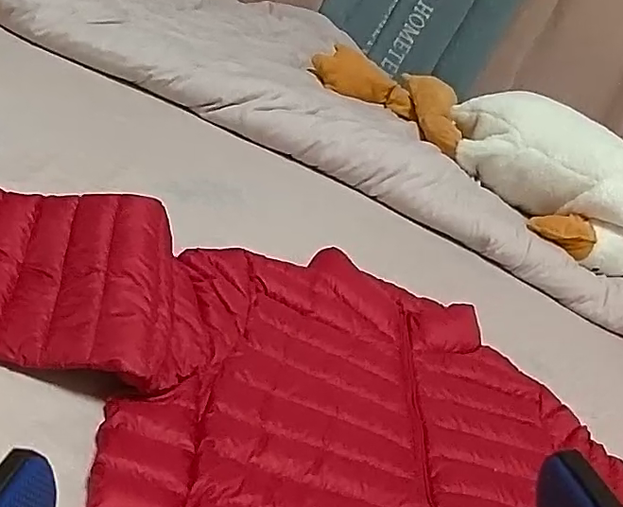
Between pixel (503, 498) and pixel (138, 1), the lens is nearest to pixel (503, 498).
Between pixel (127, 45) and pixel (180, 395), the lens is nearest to pixel (180, 395).
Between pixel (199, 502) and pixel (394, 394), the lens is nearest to pixel (199, 502).
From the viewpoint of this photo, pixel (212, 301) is 41.9 cm away.
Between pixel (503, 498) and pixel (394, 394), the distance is 12.0 cm.
